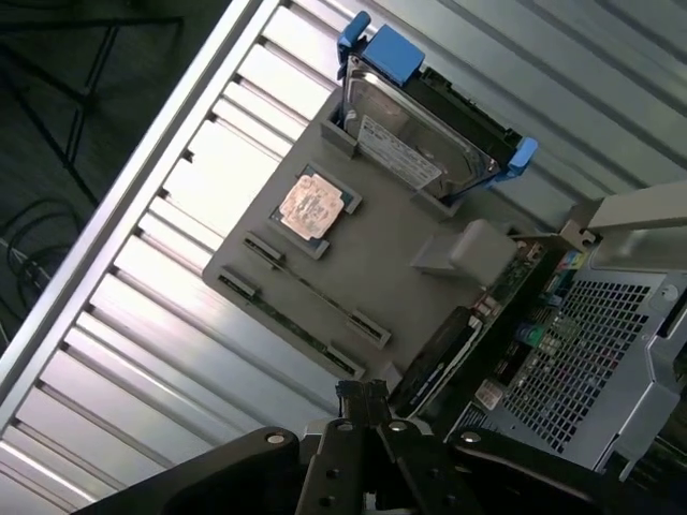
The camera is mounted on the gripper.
- From the camera, how far is the point at [27, 227]? Measure in millimetres. Number only.
= 1186
- Measured from the camera, is the point at [645, 190] farther than the point at [614, 462]? (yes/no)
= yes
- Depth estimate for the point at [108, 78], please. Measure in millimetres. Number only.
= 1172
- Does the point at [224, 246] sit beyond the 280mm mark from the camera? (yes/no)
= yes
- What's the distance from my viewpoint to the point at [480, 83]? Measure in millimetres. Number only.
= 375
